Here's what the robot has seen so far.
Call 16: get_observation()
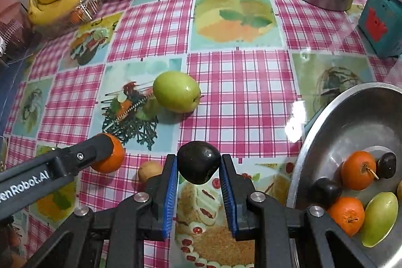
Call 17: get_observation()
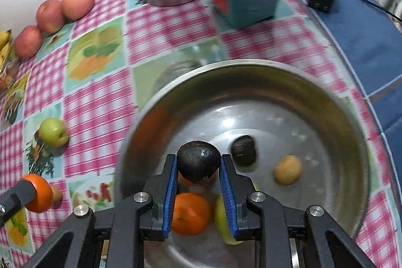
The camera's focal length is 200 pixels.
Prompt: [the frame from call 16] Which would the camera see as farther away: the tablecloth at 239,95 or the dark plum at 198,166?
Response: The tablecloth.

